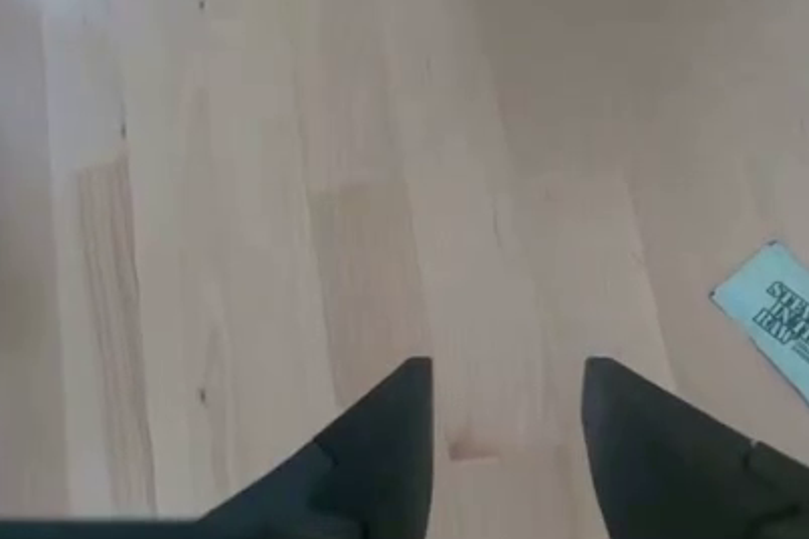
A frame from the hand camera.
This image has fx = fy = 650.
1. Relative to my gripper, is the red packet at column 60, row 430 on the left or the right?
The camera can't see the red packet from here.
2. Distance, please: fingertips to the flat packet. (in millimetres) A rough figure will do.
roughly 189 millimeters
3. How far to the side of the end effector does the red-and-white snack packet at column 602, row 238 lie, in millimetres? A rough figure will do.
I can't spot any red-and-white snack packet.
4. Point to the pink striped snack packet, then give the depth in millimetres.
This image doesn't seem to have a pink striped snack packet in it.
